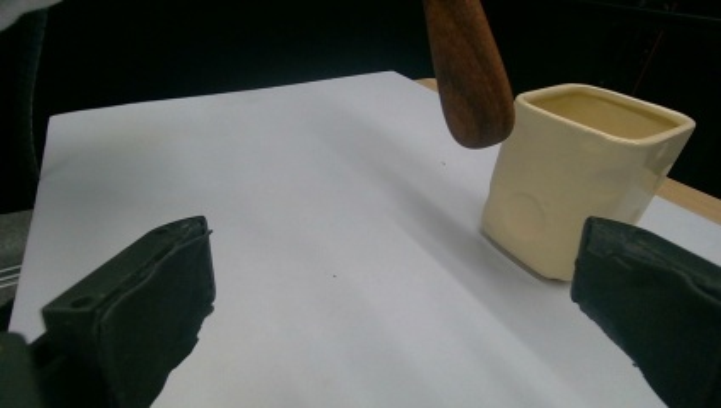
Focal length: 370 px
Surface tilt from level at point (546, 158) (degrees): 89
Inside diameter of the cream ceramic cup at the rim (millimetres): 81
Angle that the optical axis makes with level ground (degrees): 36
